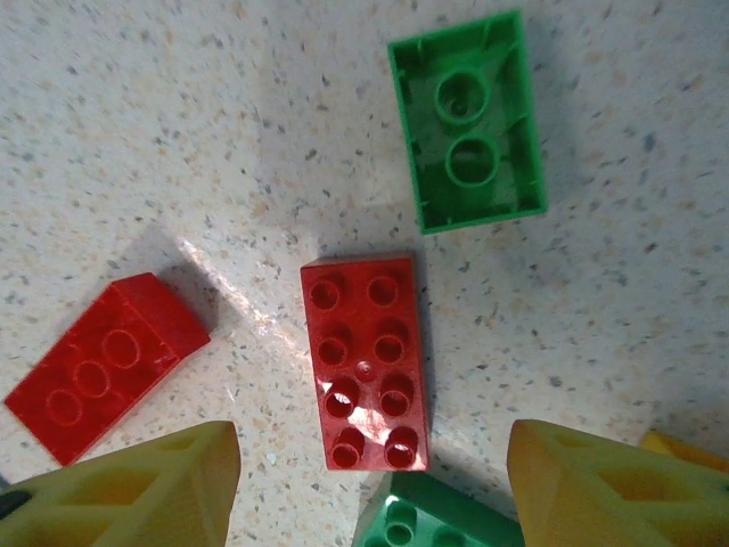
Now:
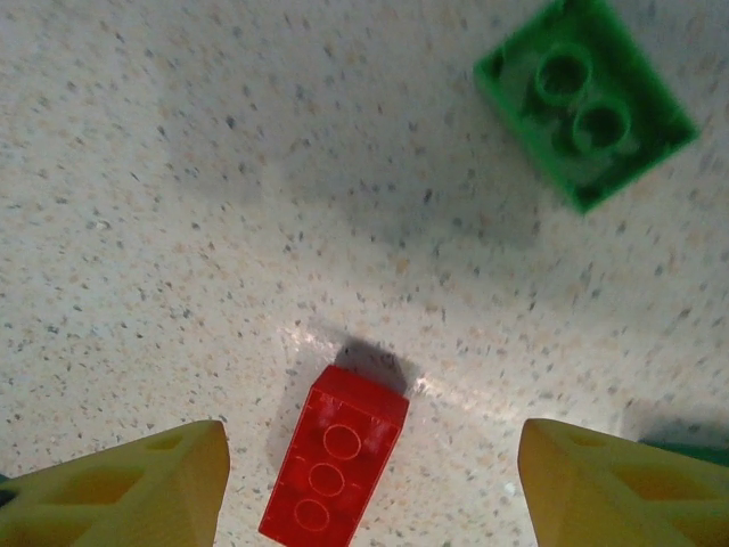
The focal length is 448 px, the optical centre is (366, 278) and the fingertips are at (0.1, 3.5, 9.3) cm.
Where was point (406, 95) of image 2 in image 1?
[332, 45]
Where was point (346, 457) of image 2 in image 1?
[119, 365]
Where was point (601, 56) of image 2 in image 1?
[505, 99]
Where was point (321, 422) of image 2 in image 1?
[110, 322]
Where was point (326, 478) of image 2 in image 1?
[92, 377]
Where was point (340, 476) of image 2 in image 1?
[105, 381]
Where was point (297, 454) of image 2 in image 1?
[73, 342]
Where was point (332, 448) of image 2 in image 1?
[109, 351]
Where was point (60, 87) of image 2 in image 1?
out of view
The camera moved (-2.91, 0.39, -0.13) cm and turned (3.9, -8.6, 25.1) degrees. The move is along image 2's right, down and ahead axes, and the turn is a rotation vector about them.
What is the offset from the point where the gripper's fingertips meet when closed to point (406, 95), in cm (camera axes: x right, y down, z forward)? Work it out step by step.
In image 1: (332, 45)
Lens distortion: small
Without the rotation = (332, 45) rotated by (-3.9, 8.6, -25.1) degrees = (312, 105)
Disparity in x = 312 - 406 = -94 px
Pixels from centre = 312 - 366 = -54 px
Depth = (focal length × move right - pixels from centre × move ahead) / disparity = (448 × (-2.91) - (-54) × (-0.13)) / (-94) = (-1303.68 - 7.02) / (-94) = -1310.7 / (-94) = 13.9 cm
Right of the camera = (x - centre x) × depth / focal length = (406 - 366) × 13.9 / 448 = 1.2 cm
Down from the camera = (y - centre y) × depth / focal length = (95 - 278) × 13.9 / 448 = -5.7 cm
From the fingertips = (right, down, depth) - fingertips = (1.2, -5.7, 13.9) - (0.1, 3.5, 9.3) = (1.1, -9.2, 4.6) cm
Would closing now pinch that exact spot? no
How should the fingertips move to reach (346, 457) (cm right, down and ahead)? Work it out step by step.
In image 1: (119, 365)
Lens distortion: small
Without the rotation = (119, 365) rotated by (-3.9, 8.6, -25.1) degrees = (257, 470)
Disparity in x = 257 - 346 = -89 px
Pixels from centre = 257 - 366 = -109 px
Depth = (focal length × move right - pixels from centre × move ahead) / disparity = (448 × (-2.91) - (-109) × (-0.13)) / (-89) = (-1303.68 - 14.17) / (-89) = -1317.85 / (-89) = 14.8 cm
Right of the camera = (x - centre x) × depth / focal length = (346 - 366) × 14.8 / 448 = -0.7 cm
Down from the camera = (y - centre y) × depth / focal length = (457 - 278) × 14.8 / 448 = 5.9 cm
From the fingertips = (right, down, depth) - fingertips = (-0.7, 5.9, 14.8) - (0.1, 3.5, 9.3) = (-0.8, 2.4, 5.5) cm
Would closing now pinch that exact spot? no
